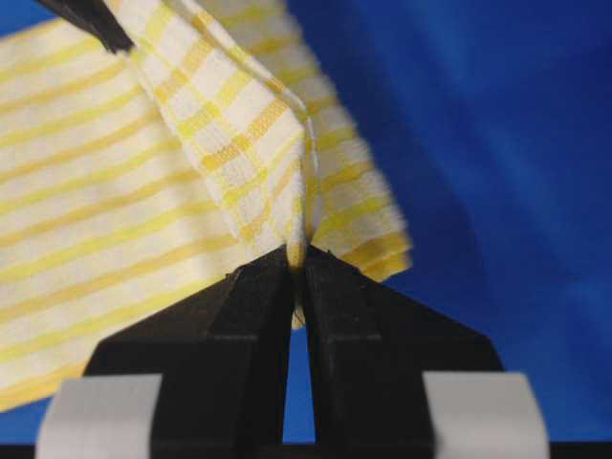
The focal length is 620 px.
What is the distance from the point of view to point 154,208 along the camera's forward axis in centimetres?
23.0

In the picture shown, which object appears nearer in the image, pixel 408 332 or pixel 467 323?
pixel 408 332

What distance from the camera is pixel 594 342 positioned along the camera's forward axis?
215 millimetres

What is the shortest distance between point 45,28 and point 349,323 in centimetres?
21.4

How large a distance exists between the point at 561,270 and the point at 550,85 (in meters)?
0.07

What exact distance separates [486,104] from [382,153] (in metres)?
0.04

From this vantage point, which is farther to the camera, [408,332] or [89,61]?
[89,61]

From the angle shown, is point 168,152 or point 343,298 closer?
point 343,298

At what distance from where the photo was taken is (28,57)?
24.6 cm

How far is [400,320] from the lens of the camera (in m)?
0.10

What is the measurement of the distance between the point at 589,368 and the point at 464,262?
5.5 centimetres

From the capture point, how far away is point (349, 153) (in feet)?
0.76

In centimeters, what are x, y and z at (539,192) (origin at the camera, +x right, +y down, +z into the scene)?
(8.7, -1.7, 22.8)

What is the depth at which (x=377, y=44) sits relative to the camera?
24.3 cm

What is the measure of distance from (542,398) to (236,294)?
145 millimetres

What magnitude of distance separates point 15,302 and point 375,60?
0.532 ft

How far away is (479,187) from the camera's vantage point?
0.752 feet

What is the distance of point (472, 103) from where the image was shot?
236 mm

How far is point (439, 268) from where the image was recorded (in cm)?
22.3

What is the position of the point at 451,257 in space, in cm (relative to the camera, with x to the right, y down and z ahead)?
(5.4, 0.7, 22.4)

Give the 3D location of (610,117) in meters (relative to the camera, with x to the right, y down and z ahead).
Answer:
(0.116, -0.046, 0.233)
